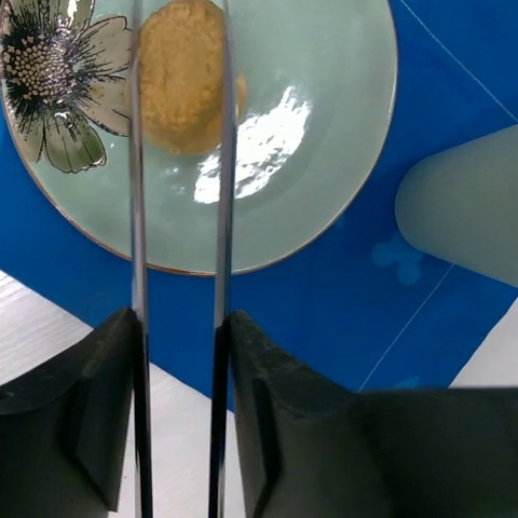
**Question:** Suppose the tall cup at <469, 200> gets flicked horizontally so it leaves the picture as soon as possible. Does it go left or right?
**Answer:** Right

**Question:** The tall cup at <469, 200> would fall on which page of a book spread, right or left, if the image is printed mirrored?
**Answer:** Left

